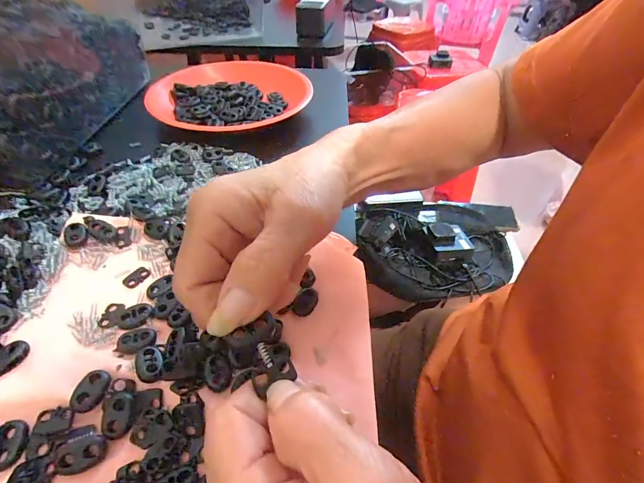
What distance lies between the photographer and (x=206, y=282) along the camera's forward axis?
150mm

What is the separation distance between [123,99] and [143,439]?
39.1cm

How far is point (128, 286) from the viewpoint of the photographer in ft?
0.797

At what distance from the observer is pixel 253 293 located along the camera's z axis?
0.468 ft

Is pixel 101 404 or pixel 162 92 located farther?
pixel 162 92

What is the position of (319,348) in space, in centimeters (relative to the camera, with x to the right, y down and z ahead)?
(-0.2, 6.6, 21.1)

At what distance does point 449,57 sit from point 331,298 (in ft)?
4.633

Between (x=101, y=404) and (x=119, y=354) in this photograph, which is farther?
(x=119, y=354)

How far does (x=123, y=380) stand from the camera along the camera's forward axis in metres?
0.189

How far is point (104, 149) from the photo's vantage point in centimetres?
36.1

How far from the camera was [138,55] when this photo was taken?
1.510 ft

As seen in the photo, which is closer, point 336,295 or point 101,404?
point 101,404

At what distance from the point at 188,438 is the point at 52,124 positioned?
330 mm

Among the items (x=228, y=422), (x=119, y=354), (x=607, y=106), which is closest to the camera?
(x=228, y=422)

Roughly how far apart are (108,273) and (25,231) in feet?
0.259

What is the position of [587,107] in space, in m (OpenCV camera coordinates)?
(0.198, -0.100, 0.256)

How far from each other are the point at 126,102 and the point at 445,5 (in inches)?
92.95

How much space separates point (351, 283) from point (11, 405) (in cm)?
20.3

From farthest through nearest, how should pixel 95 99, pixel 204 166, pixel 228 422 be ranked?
pixel 95 99, pixel 204 166, pixel 228 422

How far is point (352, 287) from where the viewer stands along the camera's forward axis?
0.241 meters

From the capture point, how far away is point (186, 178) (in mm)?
328

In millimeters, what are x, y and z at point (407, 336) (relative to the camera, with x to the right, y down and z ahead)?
(101, 112, 403)

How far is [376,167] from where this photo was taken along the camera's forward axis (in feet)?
0.744
